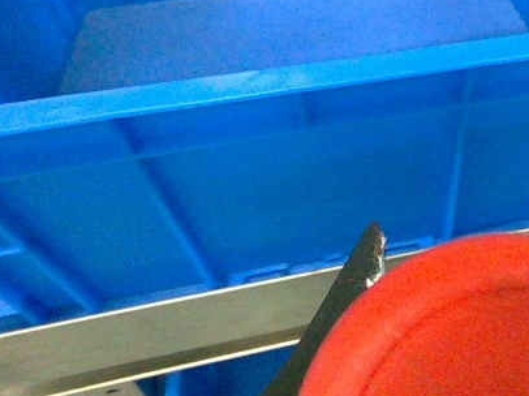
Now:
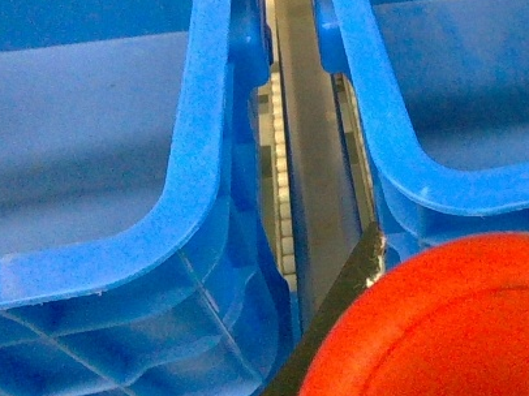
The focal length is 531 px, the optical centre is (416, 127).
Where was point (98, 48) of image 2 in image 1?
out of view
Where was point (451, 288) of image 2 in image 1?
moved
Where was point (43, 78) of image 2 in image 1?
[342, 5]
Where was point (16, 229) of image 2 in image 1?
hidden
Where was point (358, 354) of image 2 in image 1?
on the gripper
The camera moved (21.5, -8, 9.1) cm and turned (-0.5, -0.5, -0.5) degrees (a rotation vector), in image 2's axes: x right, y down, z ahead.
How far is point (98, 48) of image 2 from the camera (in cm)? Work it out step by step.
Same point in image 1: out of view, so can't triangulate
Depth ≈ 41.3 cm
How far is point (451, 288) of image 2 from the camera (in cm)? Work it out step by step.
Same point in image 1: it moved, so can't triangulate
Depth ≈ 7.3 cm
